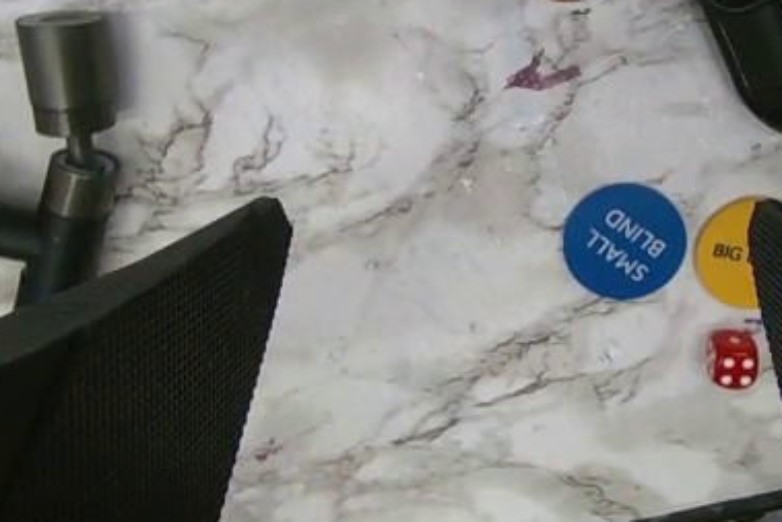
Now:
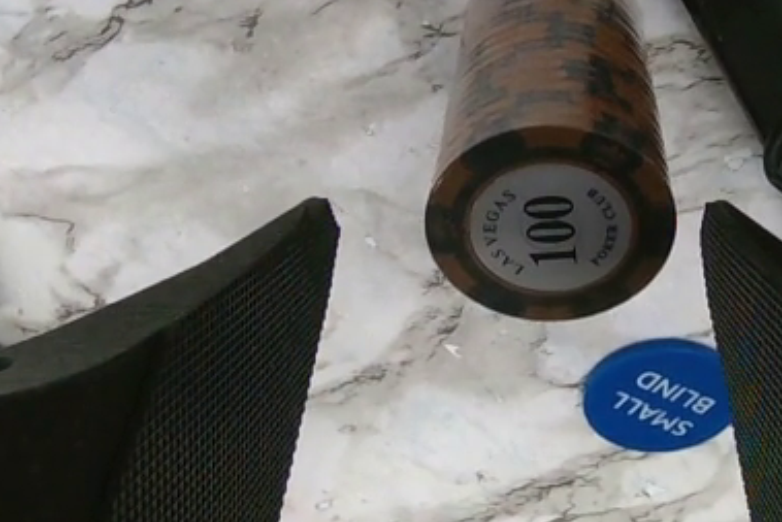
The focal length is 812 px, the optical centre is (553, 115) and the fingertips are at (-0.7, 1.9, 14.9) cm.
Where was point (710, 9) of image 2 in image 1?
out of view
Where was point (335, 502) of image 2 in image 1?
[347, 351]
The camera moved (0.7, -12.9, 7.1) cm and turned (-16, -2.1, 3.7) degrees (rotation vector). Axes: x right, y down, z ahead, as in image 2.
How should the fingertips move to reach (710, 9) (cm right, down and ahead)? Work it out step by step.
In image 1: out of view, so can't triangulate
Estimated depth ≈ 16.3 cm
Right of the camera = (x − centre x) × depth ÷ focal length = (710 − 553) × 16.3 ÷ 812 = 3.2 cm
Down from the camera = (y − centre y) × depth ÷ focal length = (9 − 115) × 16.3 ÷ 812 = -2.1 cm
Offset = (right, down, depth) − fingertips = (3.2, -2.1, 16.3) − (-0.7, 1.9, 14.9) = (3.9, -4.0, 1.4) cm
Between the fingers? no
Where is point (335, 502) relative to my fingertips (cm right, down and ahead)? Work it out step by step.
In image 1: (347, 351)
Lens distortion: small
Corrected for the turn = (347, 351) rotated by (16, 2.1, -3.7) degrees = (394, 128)
Disparity in y = 128 − 502 = -374 px
Pixels from centre = 128 − 115 = 13 px
Depth = (focal length × move down − pixels from centre × move ahead) ÷ disparity = (812 × (-12.9) − 13 × 7.1) ÷ (-374) = (-10474.8 − 92.3) ÷ (-374) = -10567.1 ÷ (-374) = 28.3 cm
Right of the camera ≈ -7.7 cm
Down from the camera ≈ 13.6 cm
Offset = (right, down, depth) − fingertips = (-7.7, 13.6, 28.3) − (-0.7, 1.9, 14.9) = (-7.0, 11.7, 13.4) cm
Between the fingers? no
